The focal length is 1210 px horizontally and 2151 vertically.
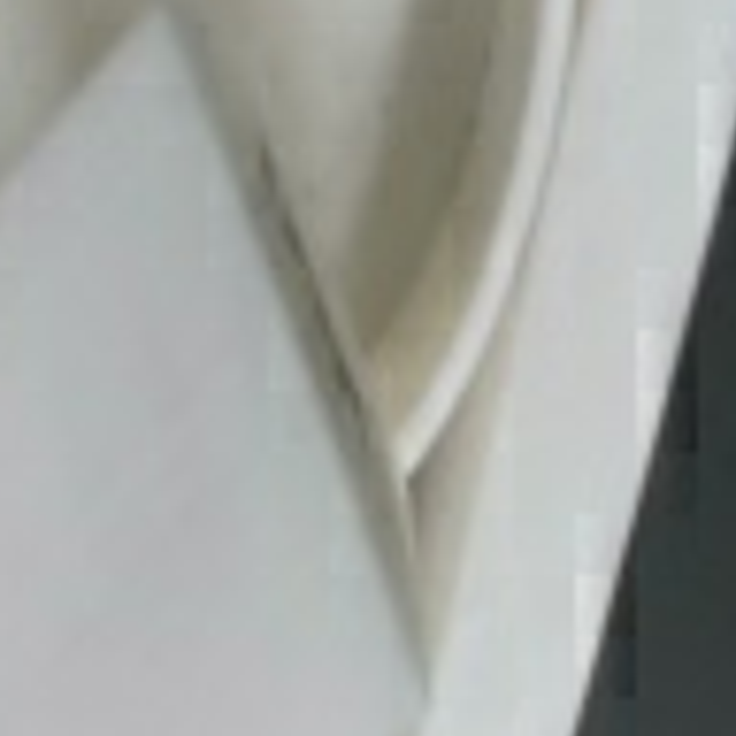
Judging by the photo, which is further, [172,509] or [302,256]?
[302,256]

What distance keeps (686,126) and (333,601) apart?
8.0 cm

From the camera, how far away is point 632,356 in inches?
6.09

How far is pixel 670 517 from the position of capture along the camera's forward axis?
0.634 feet

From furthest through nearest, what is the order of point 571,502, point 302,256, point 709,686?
1. point 709,686
2. point 571,502
3. point 302,256

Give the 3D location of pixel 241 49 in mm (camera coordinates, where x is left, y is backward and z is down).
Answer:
(17, -163, -24)

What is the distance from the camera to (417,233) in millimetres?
169

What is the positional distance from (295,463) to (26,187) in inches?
0.82

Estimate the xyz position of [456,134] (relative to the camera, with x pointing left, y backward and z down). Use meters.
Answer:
(-0.012, -0.167, -0.018)

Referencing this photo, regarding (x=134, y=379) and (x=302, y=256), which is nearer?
(x=134, y=379)

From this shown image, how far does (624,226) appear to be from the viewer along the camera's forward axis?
152mm

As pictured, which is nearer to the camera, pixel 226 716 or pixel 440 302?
pixel 226 716

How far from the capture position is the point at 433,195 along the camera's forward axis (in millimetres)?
168

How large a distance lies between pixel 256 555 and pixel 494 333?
0.254 feet

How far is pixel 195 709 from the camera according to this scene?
0.086 metres

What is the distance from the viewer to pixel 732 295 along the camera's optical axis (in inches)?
7.38

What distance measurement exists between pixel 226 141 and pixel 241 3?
82 mm

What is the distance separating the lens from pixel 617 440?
15.7 centimetres

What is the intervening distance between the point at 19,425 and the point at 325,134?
89 mm

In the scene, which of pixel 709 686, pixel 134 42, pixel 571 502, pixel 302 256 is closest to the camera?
pixel 134 42

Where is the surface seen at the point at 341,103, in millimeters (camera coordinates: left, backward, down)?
(4, -165, -20)

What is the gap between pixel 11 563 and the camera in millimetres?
82
